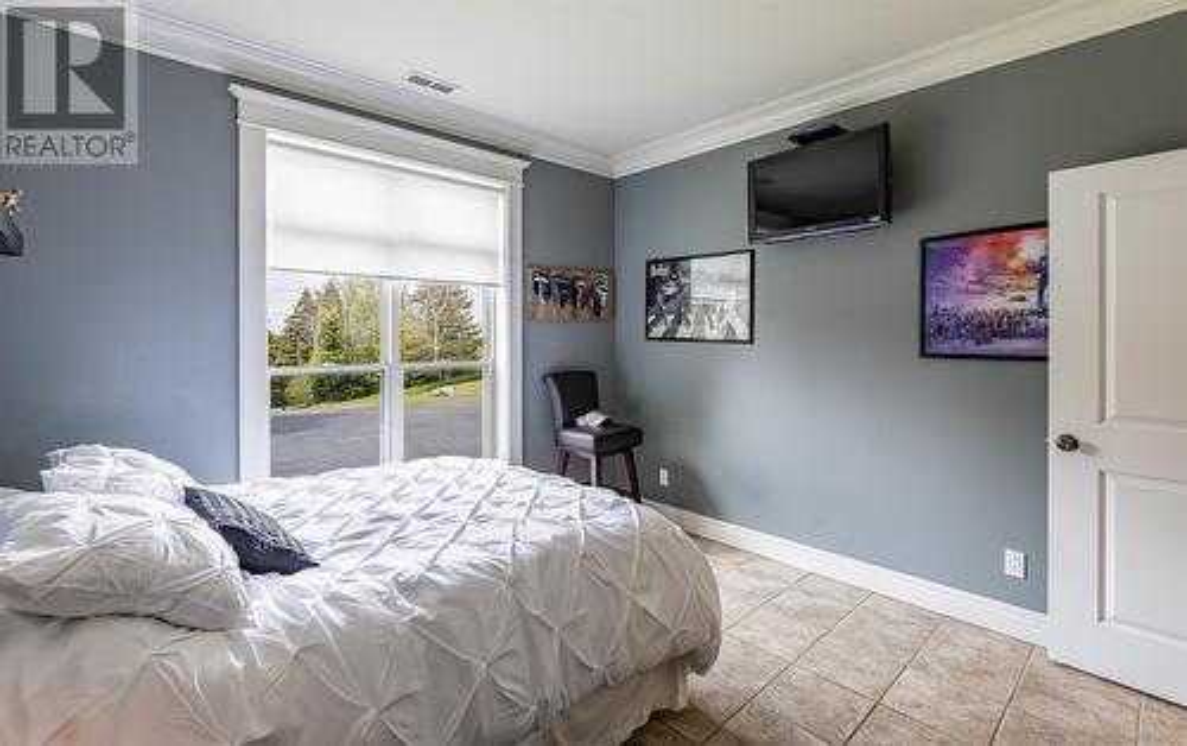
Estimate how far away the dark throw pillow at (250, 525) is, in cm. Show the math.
Endpoints: (195, 486), (288, 574)
Real span ≈ 36.8 cm
Span in the image = sqrt((288 - 195)^2 + (574 - 486)^2) = 128 px
Focal length ≈ 570 px
Depth = focal length * real span / span in the image = 570 * 36.8 / 128 = 163.9 cm
